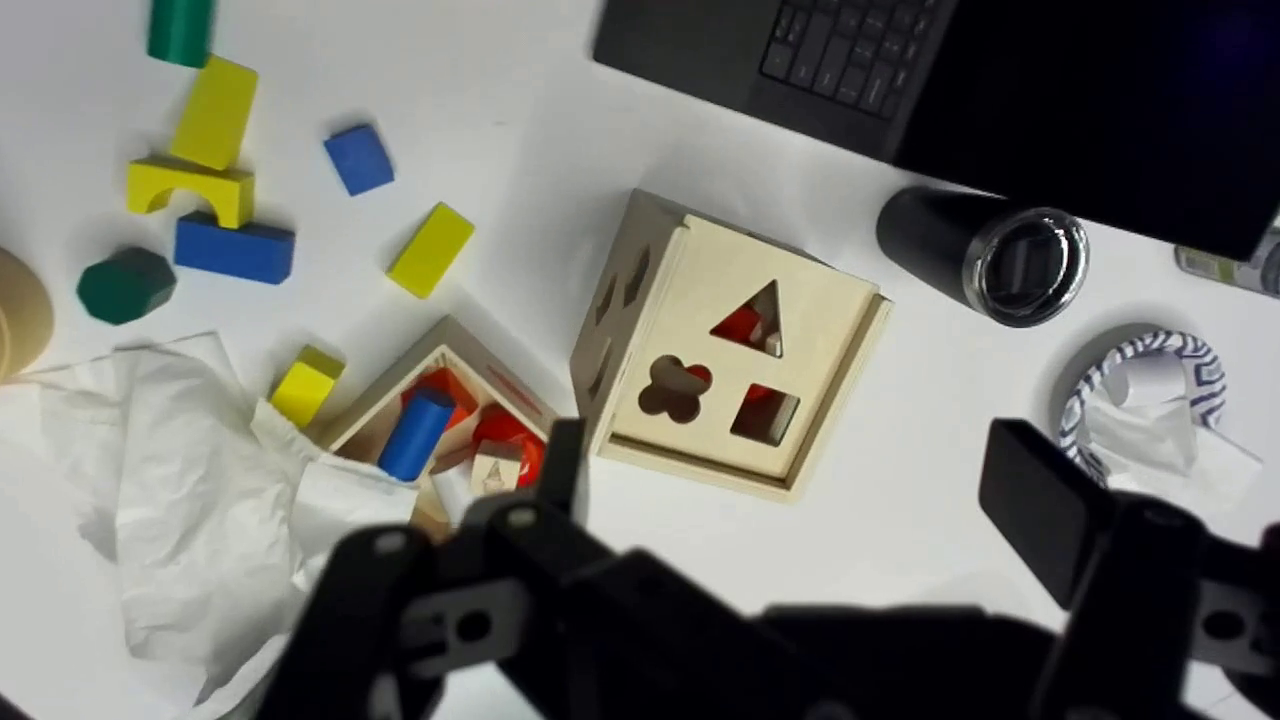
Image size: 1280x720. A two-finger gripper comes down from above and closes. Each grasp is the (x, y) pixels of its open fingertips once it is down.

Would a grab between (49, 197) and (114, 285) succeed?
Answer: No

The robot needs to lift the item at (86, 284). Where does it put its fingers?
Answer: [[101, 240], [167, 321]]

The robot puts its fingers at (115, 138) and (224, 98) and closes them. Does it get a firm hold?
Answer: No

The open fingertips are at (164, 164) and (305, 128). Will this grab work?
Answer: No

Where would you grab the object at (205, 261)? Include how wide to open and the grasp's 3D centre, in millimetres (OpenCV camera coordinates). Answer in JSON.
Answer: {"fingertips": [[168, 228], [272, 192]], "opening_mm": 68, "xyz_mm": [-267, -96, 461]}

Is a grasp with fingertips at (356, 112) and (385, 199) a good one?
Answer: Yes

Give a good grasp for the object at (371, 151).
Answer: [[325, 174], [401, 144]]

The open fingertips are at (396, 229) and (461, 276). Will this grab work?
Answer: Yes

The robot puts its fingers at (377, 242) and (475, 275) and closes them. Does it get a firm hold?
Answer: Yes

